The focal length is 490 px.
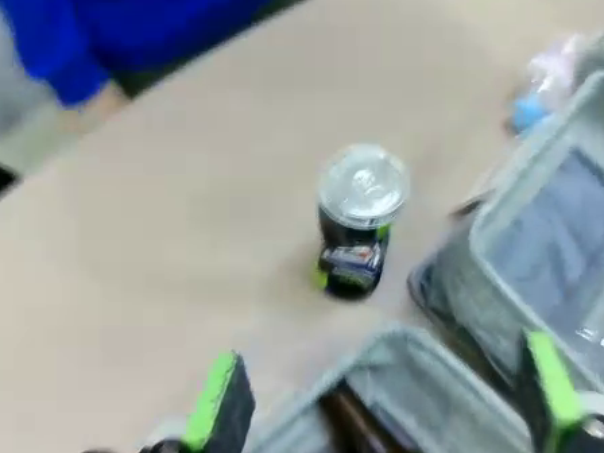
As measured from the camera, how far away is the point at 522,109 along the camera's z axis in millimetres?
457

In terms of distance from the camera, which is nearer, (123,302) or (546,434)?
(546,434)

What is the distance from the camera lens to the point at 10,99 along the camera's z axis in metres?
1.54

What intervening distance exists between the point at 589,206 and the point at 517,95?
158 millimetres

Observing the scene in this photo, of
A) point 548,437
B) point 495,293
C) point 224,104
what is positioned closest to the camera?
point 548,437

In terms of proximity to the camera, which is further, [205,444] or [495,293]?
[495,293]

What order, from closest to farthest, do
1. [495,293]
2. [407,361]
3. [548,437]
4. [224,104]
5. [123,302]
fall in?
[548,437] < [495,293] < [407,361] < [123,302] < [224,104]

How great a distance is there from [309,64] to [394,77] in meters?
0.09

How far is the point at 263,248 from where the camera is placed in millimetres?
414

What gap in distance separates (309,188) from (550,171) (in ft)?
0.81

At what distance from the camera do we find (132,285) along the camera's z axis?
39.4cm

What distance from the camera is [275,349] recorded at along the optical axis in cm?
37.5

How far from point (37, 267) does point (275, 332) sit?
223 millimetres

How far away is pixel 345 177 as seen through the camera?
0.986 feet

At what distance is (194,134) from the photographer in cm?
46.8

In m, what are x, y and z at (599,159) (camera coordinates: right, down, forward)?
(0.316, -0.071, 0.451)

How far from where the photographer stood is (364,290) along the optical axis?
0.38m

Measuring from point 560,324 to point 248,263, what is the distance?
27.7 centimetres

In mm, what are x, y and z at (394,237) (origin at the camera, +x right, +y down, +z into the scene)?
(81, 10, 424)

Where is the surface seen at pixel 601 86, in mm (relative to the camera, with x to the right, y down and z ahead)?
(300, -139, 412)

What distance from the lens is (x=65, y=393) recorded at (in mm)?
347

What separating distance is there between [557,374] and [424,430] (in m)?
0.26

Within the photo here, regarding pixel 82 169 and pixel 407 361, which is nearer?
pixel 407 361
